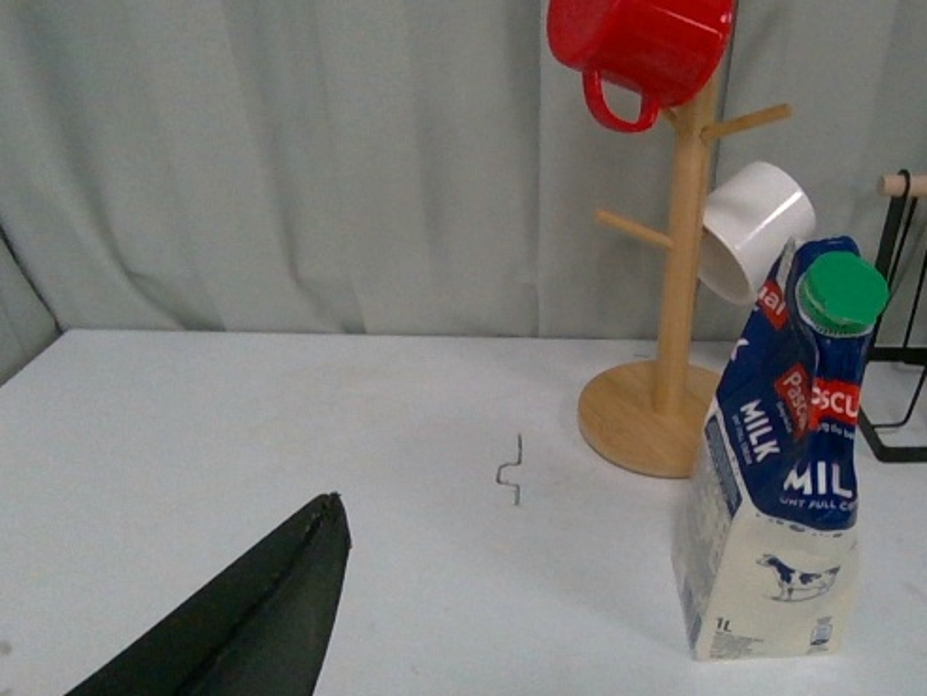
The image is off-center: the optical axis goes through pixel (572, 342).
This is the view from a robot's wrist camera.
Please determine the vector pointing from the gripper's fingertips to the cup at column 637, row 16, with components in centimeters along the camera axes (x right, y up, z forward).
(2.2, 17.4, 24.7)
